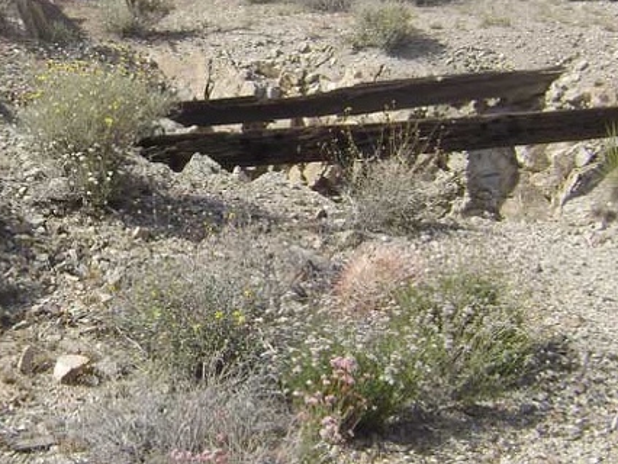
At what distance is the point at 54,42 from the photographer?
885 centimetres

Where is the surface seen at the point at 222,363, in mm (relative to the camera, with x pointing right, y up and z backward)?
(-388, -584, -3808)

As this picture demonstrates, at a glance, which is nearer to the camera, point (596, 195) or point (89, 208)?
point (89, 208)

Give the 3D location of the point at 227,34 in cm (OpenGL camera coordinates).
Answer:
(-100, 243, -1026)

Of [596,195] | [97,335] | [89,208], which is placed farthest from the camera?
[596,195]

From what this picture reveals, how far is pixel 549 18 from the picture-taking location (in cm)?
1034

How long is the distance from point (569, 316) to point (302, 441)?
202 cm

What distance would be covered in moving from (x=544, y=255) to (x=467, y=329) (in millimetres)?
1661

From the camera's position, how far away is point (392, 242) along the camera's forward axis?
5.50 m

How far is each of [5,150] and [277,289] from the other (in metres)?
2.65

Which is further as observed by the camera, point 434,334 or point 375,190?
point 375,190

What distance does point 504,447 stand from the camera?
12.2 feet

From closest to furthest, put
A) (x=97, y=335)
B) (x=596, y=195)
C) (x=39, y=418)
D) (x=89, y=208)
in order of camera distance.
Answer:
(x=39, y=418)
(x=97, y=335)
(x=89, y=208)
(x=596, y=195)

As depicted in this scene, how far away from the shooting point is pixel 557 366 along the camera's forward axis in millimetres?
4304

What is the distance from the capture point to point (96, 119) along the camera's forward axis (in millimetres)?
5327

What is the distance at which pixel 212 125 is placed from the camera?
24.1 feet

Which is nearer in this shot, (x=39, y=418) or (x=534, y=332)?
(x=39, y=418)

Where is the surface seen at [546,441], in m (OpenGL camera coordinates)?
(0.99, -0.88, -3.78)

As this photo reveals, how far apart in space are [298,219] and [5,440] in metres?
2.79

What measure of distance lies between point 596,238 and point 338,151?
188 centimetres

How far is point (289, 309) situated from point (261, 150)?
2254 mm

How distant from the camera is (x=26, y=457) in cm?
335

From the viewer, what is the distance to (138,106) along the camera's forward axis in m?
5.68
